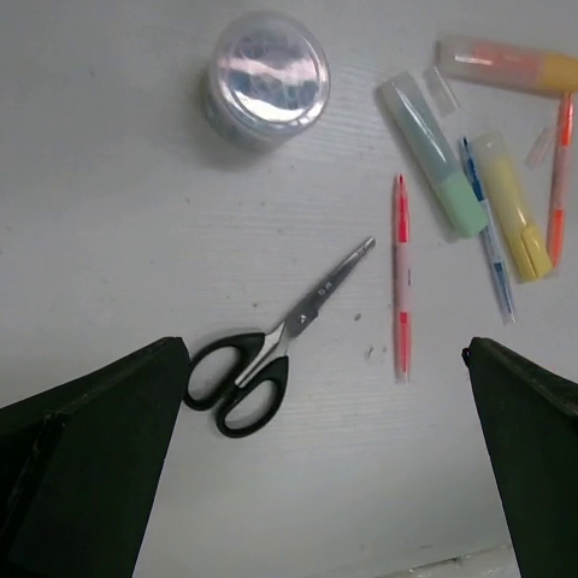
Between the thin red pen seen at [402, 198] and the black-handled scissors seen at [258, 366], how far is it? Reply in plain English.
The real-world distance between the black-handled scissors seen at [258, 366] and the thin red pen seen at [402, 198] is approximately 14.7 cm.
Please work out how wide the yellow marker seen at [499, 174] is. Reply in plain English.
A gripper closing on the yellow marker seen at [499, 174] needs an opening of about 2.3 cm.
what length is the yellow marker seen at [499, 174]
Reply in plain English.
In the real world, the longest dimension of the yellow marker seen at [499, 174] is about 11.4 cm.
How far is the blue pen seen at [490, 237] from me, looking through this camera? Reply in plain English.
The blue pen seen at [490, 237] sits 34.5 cm from the camera.
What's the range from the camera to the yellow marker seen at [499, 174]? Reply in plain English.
In this image, the depth of the yellow marker seen at [499, 174] is roughly 33.5 cm.
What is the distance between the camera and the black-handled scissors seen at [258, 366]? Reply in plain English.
The black-handled scissors seen at [258, 366] is at a depth of 29.6 cm.
